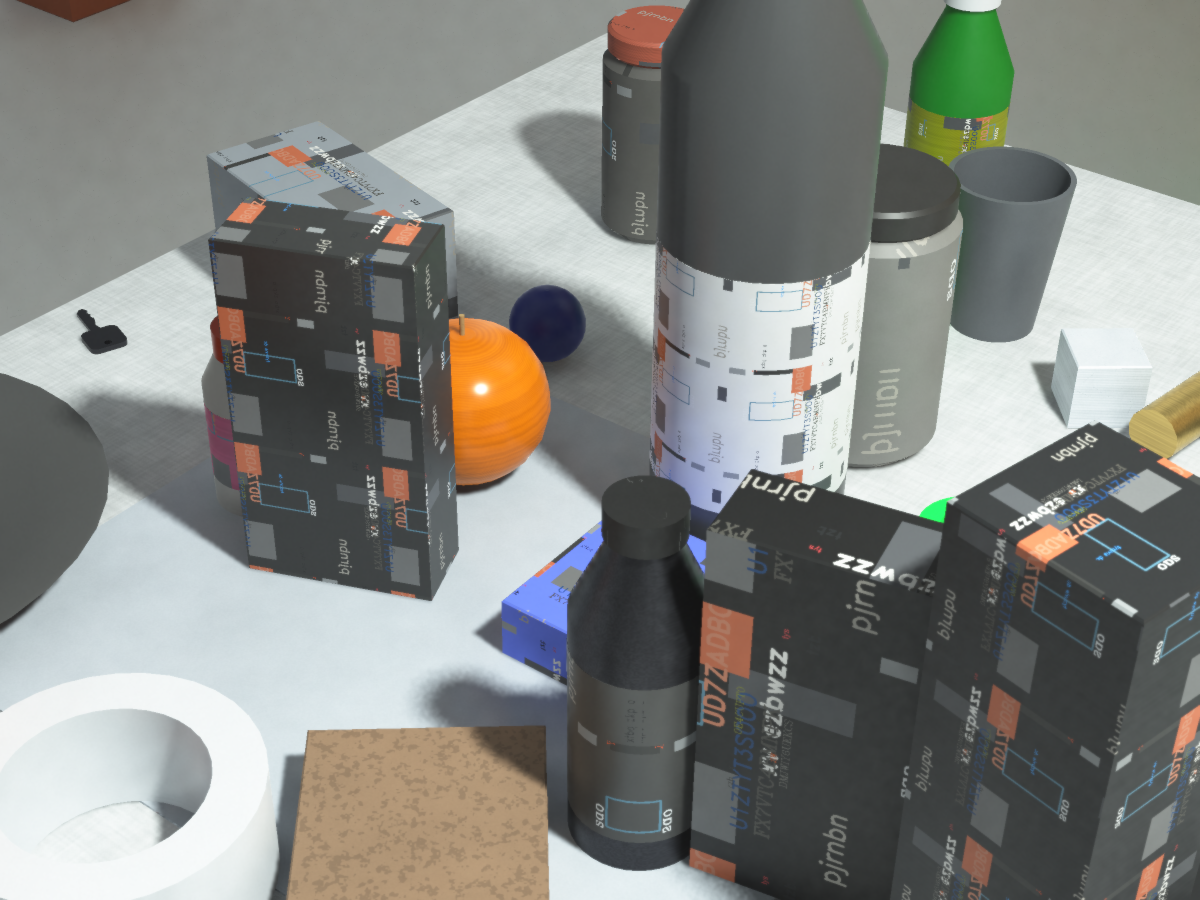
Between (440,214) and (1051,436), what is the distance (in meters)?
0.323

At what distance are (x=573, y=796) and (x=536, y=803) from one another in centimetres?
1.4

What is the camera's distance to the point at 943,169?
86.8cm

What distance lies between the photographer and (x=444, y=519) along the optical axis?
82.5 centimetres

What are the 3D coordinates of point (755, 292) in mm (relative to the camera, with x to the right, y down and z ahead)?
(61, -62, 749)

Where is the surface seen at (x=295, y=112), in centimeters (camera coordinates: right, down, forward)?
(-44.6, -49.4, 277.9)

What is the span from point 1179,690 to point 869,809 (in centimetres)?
14.5

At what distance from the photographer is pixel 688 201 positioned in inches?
29.20

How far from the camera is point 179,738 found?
2.302 ft

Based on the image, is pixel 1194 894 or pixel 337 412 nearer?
pixel 1194 894

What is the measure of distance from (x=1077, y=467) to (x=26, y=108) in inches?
97.94

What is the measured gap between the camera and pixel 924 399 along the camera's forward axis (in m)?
0.897

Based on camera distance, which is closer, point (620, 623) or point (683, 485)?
point (620, 623)

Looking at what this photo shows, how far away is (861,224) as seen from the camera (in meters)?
0.753

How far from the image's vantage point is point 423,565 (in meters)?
0.815

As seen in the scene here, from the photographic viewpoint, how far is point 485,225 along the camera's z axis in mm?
1109
